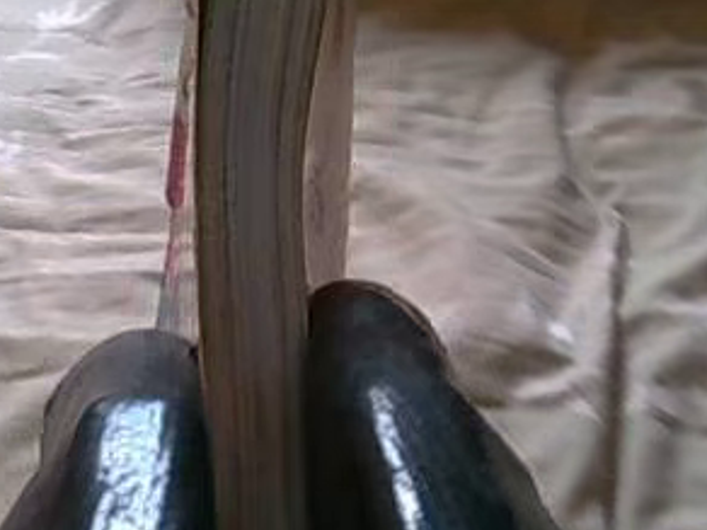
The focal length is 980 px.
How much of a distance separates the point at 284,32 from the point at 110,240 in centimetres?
43.9

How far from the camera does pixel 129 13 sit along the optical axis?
69.9 centimetres

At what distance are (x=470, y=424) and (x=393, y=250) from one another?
0.41 m

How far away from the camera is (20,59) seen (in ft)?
2.16

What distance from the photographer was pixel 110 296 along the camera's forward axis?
1.527 feet

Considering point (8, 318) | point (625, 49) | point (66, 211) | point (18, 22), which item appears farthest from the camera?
point (18, 22)

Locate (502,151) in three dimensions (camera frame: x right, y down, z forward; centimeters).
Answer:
(7.8, -6.0, 54.2)

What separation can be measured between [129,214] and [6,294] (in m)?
0.08

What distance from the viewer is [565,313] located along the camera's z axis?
1.448ft

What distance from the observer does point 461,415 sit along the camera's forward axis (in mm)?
73

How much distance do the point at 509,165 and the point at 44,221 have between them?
0.826 ft

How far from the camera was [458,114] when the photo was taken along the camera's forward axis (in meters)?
0.57

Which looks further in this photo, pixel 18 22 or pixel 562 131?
pixel 18 22

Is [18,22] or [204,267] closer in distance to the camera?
[204,267]

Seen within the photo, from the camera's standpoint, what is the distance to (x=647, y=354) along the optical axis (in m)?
0.42

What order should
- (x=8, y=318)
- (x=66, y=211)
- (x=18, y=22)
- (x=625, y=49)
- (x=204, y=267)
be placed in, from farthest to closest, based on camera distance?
(x=18, y=22) > (x=625, y=49) > (x=66, y=211) > (x=8, y=318) > (x=204, y=267)

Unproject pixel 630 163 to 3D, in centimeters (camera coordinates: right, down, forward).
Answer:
(14.2, -5.2, 53.0)

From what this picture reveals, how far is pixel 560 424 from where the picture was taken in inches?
15.44

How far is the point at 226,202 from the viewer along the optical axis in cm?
8.0

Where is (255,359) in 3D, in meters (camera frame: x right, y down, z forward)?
(-0.008, 0.008, 0.081)

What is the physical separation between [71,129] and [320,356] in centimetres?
54.3

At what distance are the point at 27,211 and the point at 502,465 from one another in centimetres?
49.6
